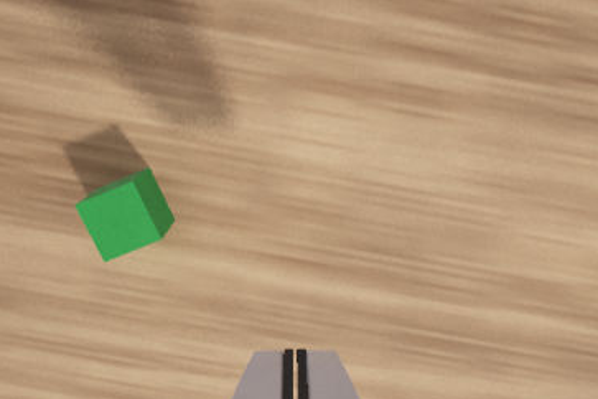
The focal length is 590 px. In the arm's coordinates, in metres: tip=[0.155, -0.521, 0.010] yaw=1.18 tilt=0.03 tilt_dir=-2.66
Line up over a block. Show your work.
Block: pixel (126, 215)
Going straight down, the gripper lands at: (298, 259)
Error right in the picture ≈ -0.051 m
Error up in the picture ≈ 0.022 m
Picture right, in the arm's axes = (cos(yaw), sin(yaw)) = (cos(1.18), sin(1.18)) = (0.381, 0.925)
Picture up, in the arm's axes = (-sin(yaw), cos(yaw)) = (-0.925, 0.381)
Move = error right * picture right + error up * picture up = -0.051 * (0.381, 0.925) + 0.022 * (-0.925, 0.381) = (-0.040, -0.039) m
Goal = tip + move = (0.155, -0.521) + (-0.040, -0.039) = (0.115, -0.560) m
Distance to move = sqrt((-0.040)^2 + (-0.039)^2) = 0.056 m
Already lined up (within 0.02 m)? 0.056 >= 0.02, so no
